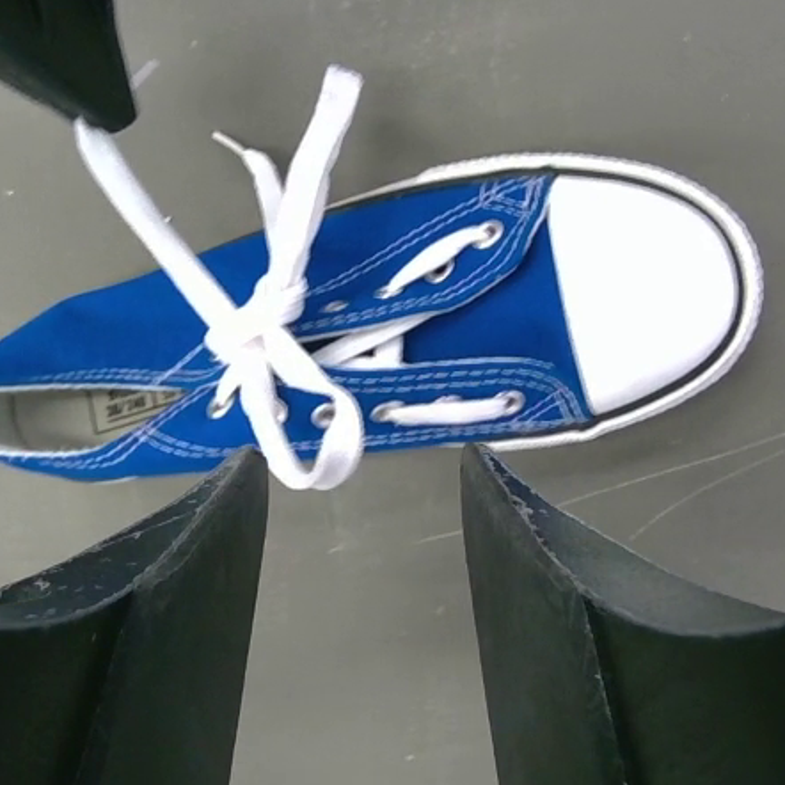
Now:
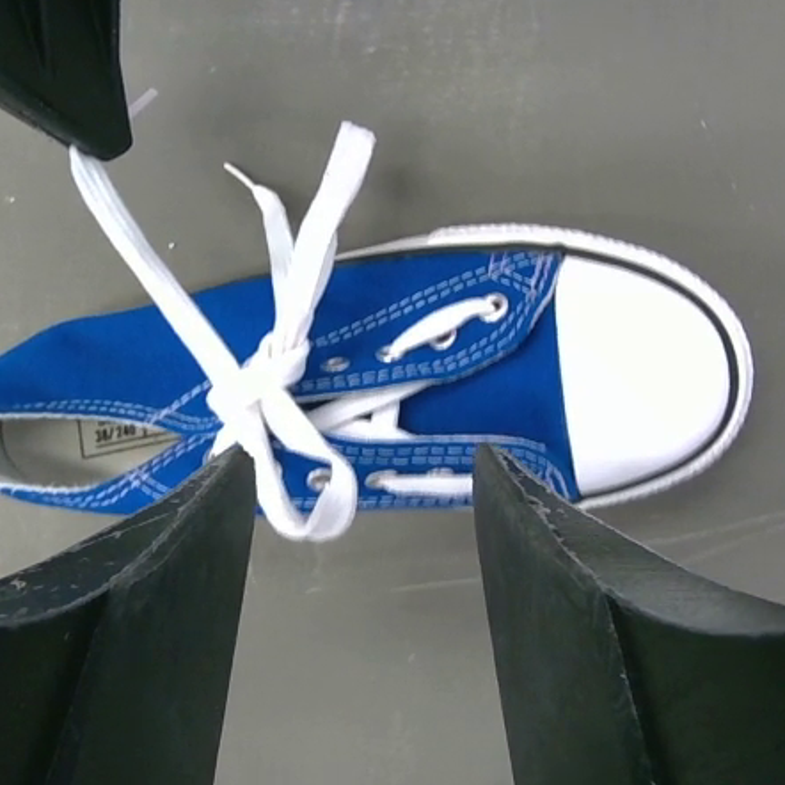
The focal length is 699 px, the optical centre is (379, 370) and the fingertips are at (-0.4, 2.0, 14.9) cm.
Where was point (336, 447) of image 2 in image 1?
[338, 380]
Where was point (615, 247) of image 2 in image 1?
[606, 163]
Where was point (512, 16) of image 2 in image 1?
out of view
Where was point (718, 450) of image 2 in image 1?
[733, 354]
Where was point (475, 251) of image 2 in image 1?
[464, 183]
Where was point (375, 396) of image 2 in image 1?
[376, 333]
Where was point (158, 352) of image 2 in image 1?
[162, 318]
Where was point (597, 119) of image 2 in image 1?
[579, 46]
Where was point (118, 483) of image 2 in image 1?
[126, 441]
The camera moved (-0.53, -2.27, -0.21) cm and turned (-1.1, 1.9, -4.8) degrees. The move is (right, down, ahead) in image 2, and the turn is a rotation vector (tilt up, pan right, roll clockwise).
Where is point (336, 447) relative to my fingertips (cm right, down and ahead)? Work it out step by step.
In image 1: (338, 380)
Lens distortion: small
Corrected for the turn = (338, 380) rotated by (1.1, -1.9, 4.8) degrees = (315, 362)
Shift in y = 362 − 447 = -85 px
Pixels from centre = 362 − 370 = -8 px
Depth = (focal length × move down − pixels from centre × move ahead) / shift = (699 × (-2.27) − (-8) × (-0.21)) / (-85) = (-1586.73 − 1.68) / (-85) = -1588.41 / (-85) = 18.7 cm
Right of the camera = (x − centre x) × depth / focal length = (336 − 379) × 18.7 / 699 = -1.2 cm
Down from the camera = (y − centre y) × depth / focal length = (447 − 370) × 18.7 / 699 = 2.1 cm
From the fingertips = (right, down, depth) − fingertips = (-1.2, 2.1, 18.7) − (-0.4, 2.0, 14.9) = (-0.8, 0.1, 3.8) cm
Would closing now pinch that exact spot? no
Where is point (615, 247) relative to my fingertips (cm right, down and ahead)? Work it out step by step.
In image 1: (606, 163)
Lens distortion: small
Corrected for the turn = (606, 163) rotated by (1.1, -1.9, 4.8) degrees = (599, 169)
Shift in y = 169 − 247 = -78 px
Pixels from centre = 169 − 370 = -201 px
Depth = (focal length × move down − pixels from centre × move ahead) / shift = (699 × (-2.27) − (-201) × (-0.21)) / (-78) = (-1586.73 − 42.21) / (-78) = -1628.94 / (-78) = 20.9 cm
Right of the camera = (x − centre x) × depth / focal length = (615 − 379) × 20.9 / 699 = 7.1 cm
Down from the camera = (y − centre y) × depth / focal length = (247 − 370) × 20.9 / 699 = -3.7 cm
From the fingertips = (right, down, depth) − fingertips = (7.1, -3.7, 20.9) − (-0.4, 2.0, 14.9) = (7.5, -5.7, 6.0) cm
Would closing now pinch that exact spot? no
